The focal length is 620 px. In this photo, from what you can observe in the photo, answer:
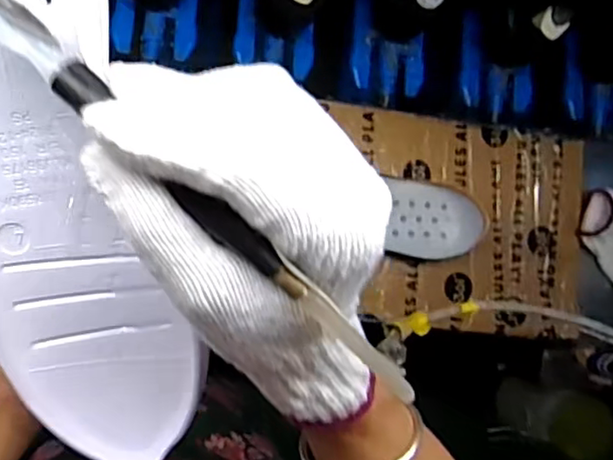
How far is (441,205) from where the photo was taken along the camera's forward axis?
0.687 m

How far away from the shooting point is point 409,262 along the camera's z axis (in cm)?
70.2

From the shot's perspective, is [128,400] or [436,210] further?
[436,210]

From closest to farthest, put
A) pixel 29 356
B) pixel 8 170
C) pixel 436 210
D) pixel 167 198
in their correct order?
pixel 167 198 → pixel 8 170 → pixel 29 356 → pixel 436 210

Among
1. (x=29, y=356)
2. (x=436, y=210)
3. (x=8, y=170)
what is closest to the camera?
(x=8, y=170)

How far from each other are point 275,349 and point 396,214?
0.473m

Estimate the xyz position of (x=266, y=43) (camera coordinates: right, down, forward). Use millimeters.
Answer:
(-47, -211, 694)

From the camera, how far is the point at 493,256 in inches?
28.73

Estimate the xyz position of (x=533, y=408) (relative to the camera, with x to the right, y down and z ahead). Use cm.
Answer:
(26.4, 21.1, 82.5)

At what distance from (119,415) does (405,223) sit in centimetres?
44.3

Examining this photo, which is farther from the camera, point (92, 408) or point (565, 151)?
point (565, 151)

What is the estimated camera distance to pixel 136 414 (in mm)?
299

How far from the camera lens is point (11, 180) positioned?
258 millimetres

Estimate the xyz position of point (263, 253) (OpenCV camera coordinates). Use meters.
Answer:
(-0.015, 0.007, 0.203)

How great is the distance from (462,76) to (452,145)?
105 mm

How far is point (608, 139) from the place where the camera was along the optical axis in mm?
893

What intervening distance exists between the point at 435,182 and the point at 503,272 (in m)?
0.126

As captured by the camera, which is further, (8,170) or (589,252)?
(589,252)

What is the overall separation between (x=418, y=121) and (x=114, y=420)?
505 millimetres

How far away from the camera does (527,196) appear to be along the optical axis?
0.736 metres

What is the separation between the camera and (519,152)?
28.97 inches

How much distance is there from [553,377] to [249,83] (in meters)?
0.697

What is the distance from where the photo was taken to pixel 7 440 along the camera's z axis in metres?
0.312
